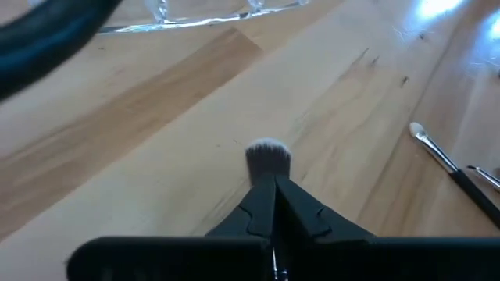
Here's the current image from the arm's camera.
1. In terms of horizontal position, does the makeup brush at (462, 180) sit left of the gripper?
no
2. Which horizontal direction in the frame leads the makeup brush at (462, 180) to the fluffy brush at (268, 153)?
left
